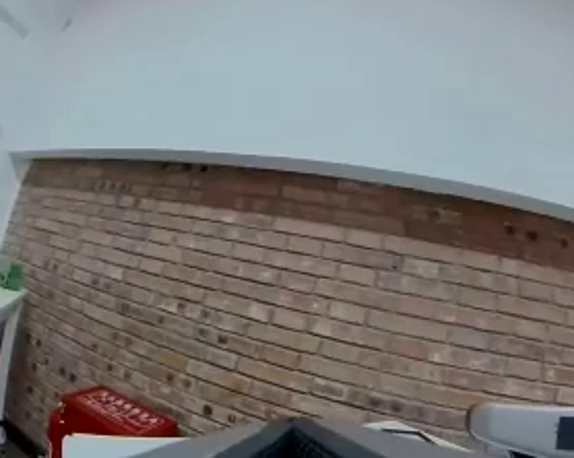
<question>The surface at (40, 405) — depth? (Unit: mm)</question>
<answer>1027 millimeters</answer>
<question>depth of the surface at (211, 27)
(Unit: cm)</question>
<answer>121.4 centimeters</answer>
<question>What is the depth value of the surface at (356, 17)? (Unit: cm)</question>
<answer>104.9 centimeters</answer>
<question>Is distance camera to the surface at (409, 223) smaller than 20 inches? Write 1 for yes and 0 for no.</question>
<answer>0</answer>
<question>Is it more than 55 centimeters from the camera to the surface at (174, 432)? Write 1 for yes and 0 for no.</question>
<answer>1</answer>
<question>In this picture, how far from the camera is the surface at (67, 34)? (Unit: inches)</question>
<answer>62.6 inches</answer>
